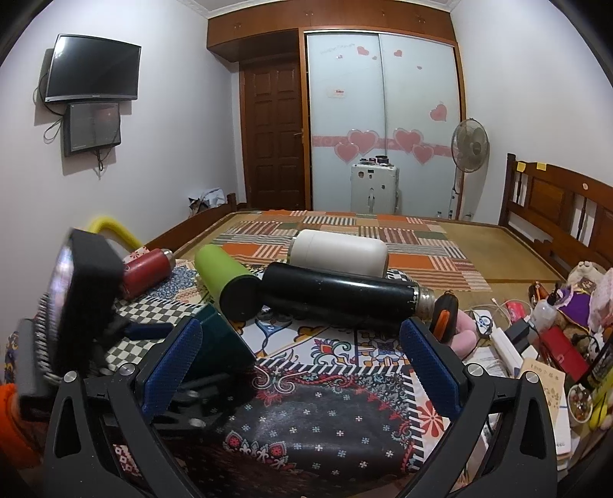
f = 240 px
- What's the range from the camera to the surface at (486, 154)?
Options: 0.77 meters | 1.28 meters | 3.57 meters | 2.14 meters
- 1.28 meters
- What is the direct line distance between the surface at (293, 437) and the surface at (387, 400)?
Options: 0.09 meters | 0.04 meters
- 0.09 meters
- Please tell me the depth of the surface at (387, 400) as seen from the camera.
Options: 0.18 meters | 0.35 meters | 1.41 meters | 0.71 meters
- 0.18 meters
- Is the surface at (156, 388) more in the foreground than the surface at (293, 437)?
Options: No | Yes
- Yes
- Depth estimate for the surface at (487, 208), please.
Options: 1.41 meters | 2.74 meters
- 1.41 meters
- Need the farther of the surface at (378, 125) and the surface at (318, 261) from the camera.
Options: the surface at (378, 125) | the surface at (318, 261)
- the surface at (378, 125)
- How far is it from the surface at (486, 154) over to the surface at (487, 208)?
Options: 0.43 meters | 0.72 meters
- 0.43 meters
